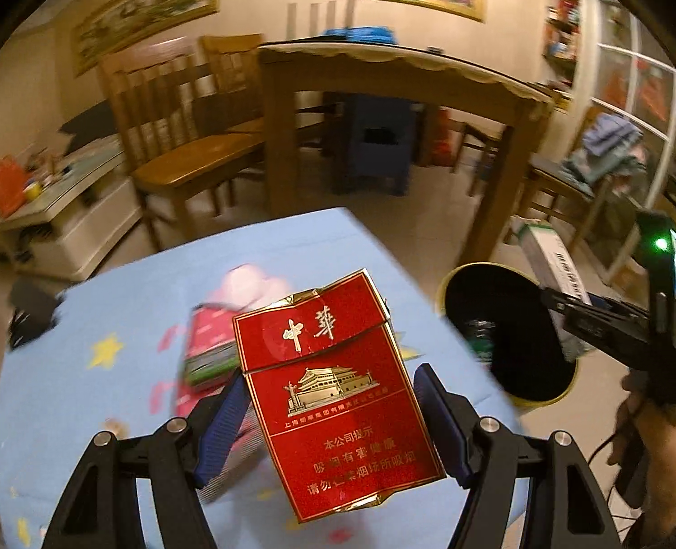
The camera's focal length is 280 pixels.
1. How far is the red pack at (x=336, y=394) located from the bin at (x=510, y=335)? Give it in centimetres.
46.4
2. How far is the table at (x=104, y=314) located from the box at (x=551, y=263)? Give it in centimetres.
51.1
3. How far is the surface at (x=301, y=179) located from the surface at (x=433, y=284)? Give it in centimetres.
103.8
4. How far is the surface at (x=204, y=276) located from the surface at (x=421, y=413)? Give it in centimetres.
28.9
5. How far is the surface at (x=438, y=516) located from the surface at (x=333, y=123)? Give it in centimetres.
138.9
6. Is the table at (x=104, y=314) located more distant from the camera compared to the red pack at (x=336, y=394)? Yes or no?
Yes
7. Tell me: the bin at (x=510, y=335) or the surface at (x=433, y=284), which is nearer the camera?
bin at (x=510, y=335)
